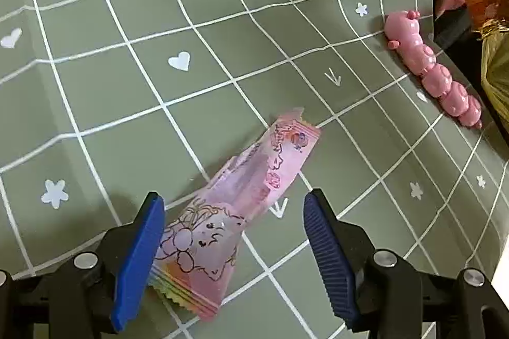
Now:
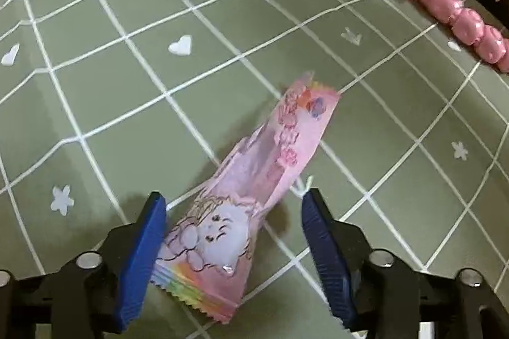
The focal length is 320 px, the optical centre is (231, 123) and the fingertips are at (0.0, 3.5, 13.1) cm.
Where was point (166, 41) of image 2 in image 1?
[165, 54]
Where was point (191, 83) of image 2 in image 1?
[186, 99]
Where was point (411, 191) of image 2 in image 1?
[371, 222]
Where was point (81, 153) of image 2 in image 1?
[78, 151]
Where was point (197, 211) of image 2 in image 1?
[191, 217]
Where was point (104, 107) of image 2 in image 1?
[101, 108]
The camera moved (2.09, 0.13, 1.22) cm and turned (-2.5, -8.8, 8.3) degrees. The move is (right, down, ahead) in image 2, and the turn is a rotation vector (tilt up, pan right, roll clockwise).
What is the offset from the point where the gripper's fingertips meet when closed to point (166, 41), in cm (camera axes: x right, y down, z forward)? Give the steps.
Same point in image 1: (165, 54)
Lens distortion: small
Corrected for the turn = (165, 54) rotated by (2.5, 8.8, -8.3) degrees = (204, 48)
Parallax in x = 204 − 166 = 38 px
Pixels from centre = 204 − 231 = -27 px
Depth = (focal length × move right − pixels from centre × move ahead) ÷ parallax = (320 × 2.09 − (-27) × 1.22) ÷ 38 = (668.8 − (-32.94)) ÷ 38 = 701.74 ÷ 38 = 18.5 cm
Right of the camera ≈ -3.9 cm
Down from the camera ≈ -5.0 cm
From the fingertips = (right, down, depth) − fingertips = (-3.9, -5.0, 18.5) − (0.0, 3.5, 13.1) = (-3.9, -8.5, 5.4) cm
Between the fingers? no
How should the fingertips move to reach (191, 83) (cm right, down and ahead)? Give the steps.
Same point in image 1: (186, 99)
Lens distortion: small
Corrected for the turn = (186, 99) rotated by (2.5, 8.8, -8.3) degrees = (231, 88)
Parallax in x = 231 − 191 = 40 px
Pixels from centre = 231 − 231 = 0 px
Depth = (focal length × move right − pixels from centre × move ahead) ÷ parallax = (320 × 2.09 − 0 × 1.22) ÷ 40 = (668.8 − 0) ÷ 40 = 668.8 ÷ 40 = 16.7 cm
Right of the camera = (x − centre x) × depth ÷ focal length = (191 − 231) × 16.7 ÷ 320 = -2.1 cm
Down from the camera = (y − centre y) × depth ÷ focal length = (83 − 123) × 16.7 ÷ 320 = -2.1 cm
From the fingertips = (right, down, depth) − fingertips = (-2.1, -2.1, 16.7) − (0.0, 3.5, 13.1) = (-2.1, -5.6, 3.6) cm
Between the fingers? no
